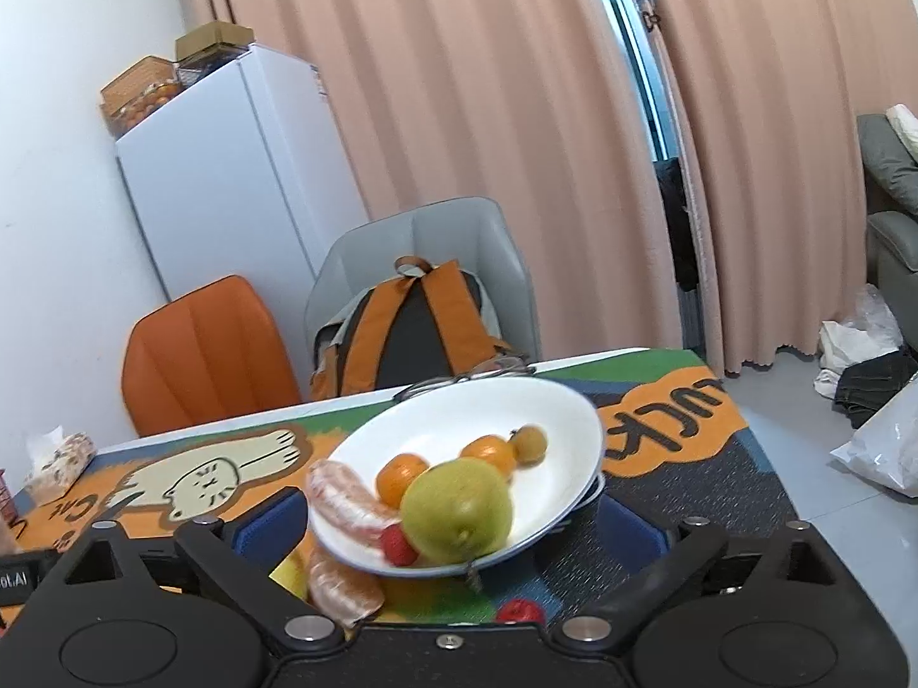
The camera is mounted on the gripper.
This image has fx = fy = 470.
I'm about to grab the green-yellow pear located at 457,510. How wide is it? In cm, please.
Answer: Approximately 6.0 centimetres.
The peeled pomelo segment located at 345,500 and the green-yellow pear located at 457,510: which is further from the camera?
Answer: The peeled pomelo segment.
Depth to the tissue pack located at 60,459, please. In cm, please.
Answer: Approximately 56.9 centimetres.
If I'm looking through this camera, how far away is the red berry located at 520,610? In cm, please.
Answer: Approximately 21.0 centimetres.
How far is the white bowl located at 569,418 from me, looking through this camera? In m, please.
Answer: Approximately 0.325 metres.
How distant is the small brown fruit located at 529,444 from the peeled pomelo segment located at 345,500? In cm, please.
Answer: Approximately 12.8 centimetres.
